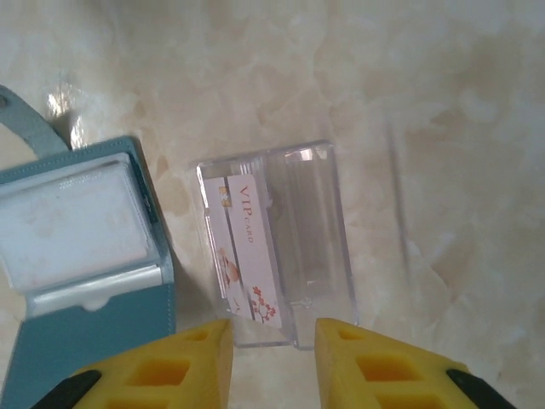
In this image, the teal wallet sits on the gripper's left.
Along the camera's viewing axis, the teal wallet is 20.8 centimeters out.
